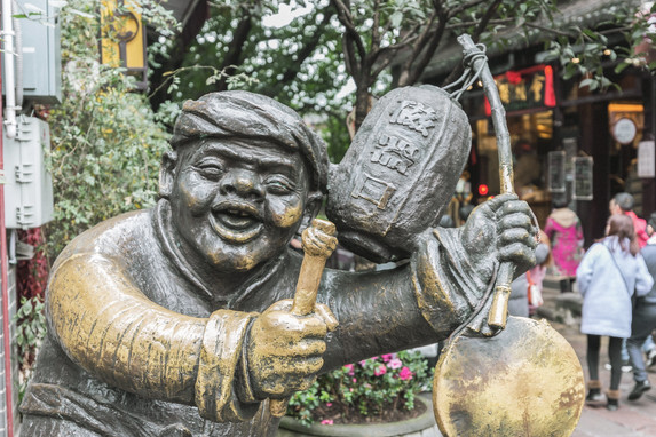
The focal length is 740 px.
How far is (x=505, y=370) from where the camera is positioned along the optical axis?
175cm

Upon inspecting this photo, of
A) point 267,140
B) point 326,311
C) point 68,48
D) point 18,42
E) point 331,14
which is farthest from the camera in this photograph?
point 331,14

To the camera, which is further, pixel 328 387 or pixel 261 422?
pixel 328 387

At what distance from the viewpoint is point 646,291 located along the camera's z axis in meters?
6.54

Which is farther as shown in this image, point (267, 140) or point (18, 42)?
point (18, 42)

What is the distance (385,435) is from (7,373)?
68.7 inches

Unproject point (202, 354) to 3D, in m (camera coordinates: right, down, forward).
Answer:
(-0.24, 0.26, 1.42)

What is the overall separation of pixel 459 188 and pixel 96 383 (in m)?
13.3

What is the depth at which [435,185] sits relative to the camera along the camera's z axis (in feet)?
6.17

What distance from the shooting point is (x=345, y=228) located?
191cm

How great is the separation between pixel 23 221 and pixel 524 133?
11.4 m

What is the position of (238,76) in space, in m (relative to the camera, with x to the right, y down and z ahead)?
(-0.58, -0.92, 4.80)

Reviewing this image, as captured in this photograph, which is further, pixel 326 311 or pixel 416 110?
pixel 416 110

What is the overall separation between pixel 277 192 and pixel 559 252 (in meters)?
9.91

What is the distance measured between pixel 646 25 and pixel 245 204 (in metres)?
3.44

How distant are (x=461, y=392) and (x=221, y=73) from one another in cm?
339

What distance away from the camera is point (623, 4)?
28.3 ft

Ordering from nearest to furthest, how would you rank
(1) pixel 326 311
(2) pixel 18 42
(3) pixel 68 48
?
1. (1) pixel 326 311
2. (2) pixel 18 42
3. (3) pixel 68 48

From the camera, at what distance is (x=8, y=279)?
3461 millimetres

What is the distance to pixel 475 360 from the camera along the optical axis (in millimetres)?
1738

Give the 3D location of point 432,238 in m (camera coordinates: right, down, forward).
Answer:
(0.26, 0.05, 1.84)

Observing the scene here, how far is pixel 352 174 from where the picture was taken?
6.21 ft

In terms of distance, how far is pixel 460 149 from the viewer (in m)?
1.95
